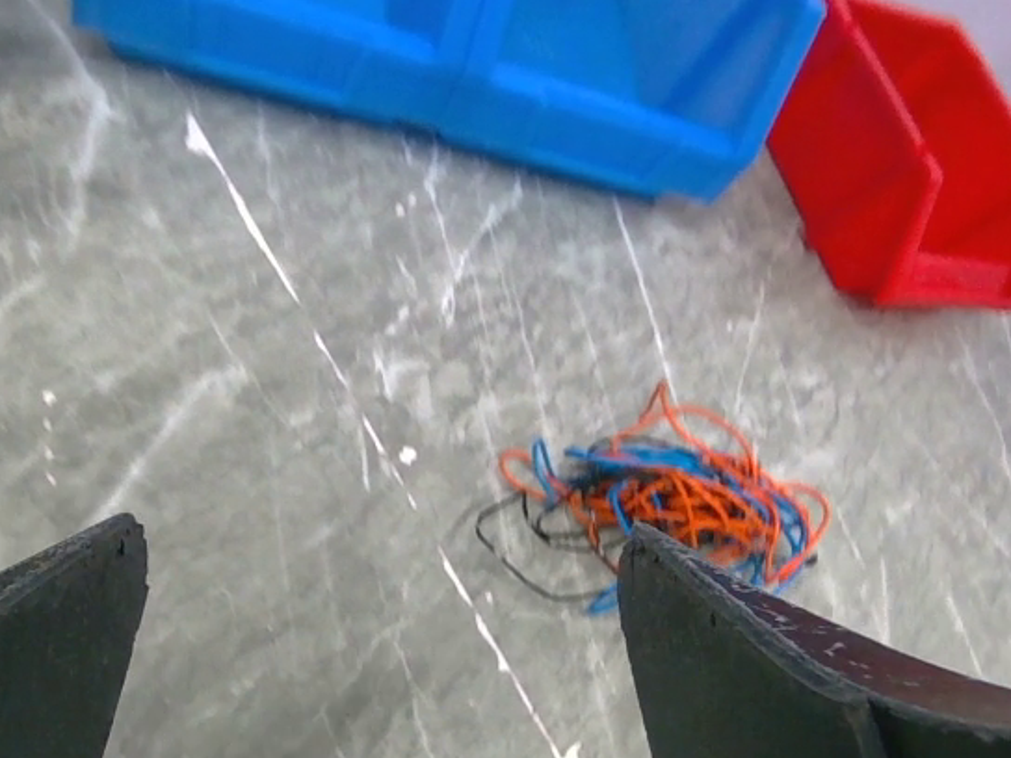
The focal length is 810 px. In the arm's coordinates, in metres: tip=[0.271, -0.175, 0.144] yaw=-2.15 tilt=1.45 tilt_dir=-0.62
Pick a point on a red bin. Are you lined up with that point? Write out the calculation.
Red bin: pixel (928, 188)
Going straight down, the gripper lands at: (256, 696)
Error right in the image ≈ 0.288 m
Error up in the image ≈ 0.254 m
Image right, in the arm's axes = (cos(yaw), sin(yaw)) = (cos(-2.15), sin(-2.15)) = (-0.547, -0.837)
Image up, in the arm's axes = (-sin(yaw), cos(yaw)) = (0.837, -0.547)
Move = error right × image right + error up × image up = 0.288 × (-0.547, -0.837) + 0.254 × (0.837, -0.547) = (0.055, -0.380) m
Target = tip + move = (0.271, -0.175) + (0.055, -0.380) = (0.326, -0.555) m
Length of the move = √(0.055² + (-0.380)²) = 0.384 m
Lined up (within 0.02 m)? 0.384 ≥ 0.02, so no
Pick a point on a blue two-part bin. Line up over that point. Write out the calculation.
Blue two-part bin: pixel (565, 93)
Going straight down, the gripper lands at: (256, 696)
Error right in the image ≈ 0.094 m
Error up in the image ≈ 0.251 m
Image right, in the arm's axes = (cos(yaw), sin(yaw)) = (cos(-2.15), sin(-2.15)) = (-0.547, -0.837)
Image up, in the arm's axes = (-sin(yaw), cos(yaw)) = (0.837, -0.547)
Move = error right × image right + error up × image up = 0.094 × (-0.547, -0.837) + 0.251 × (0.837, -0.547) = (0.159, -0.216) m
Target = tip + move = (0.271, -0.175) + (0.159, -0.216) = (0.430, -0.391) m
Length of the move = √(0.159² + (-0.216)²) = 0.268 m
Lined up to begin with (within 0.02 m)? 0.268 ≥ 0.02, so no
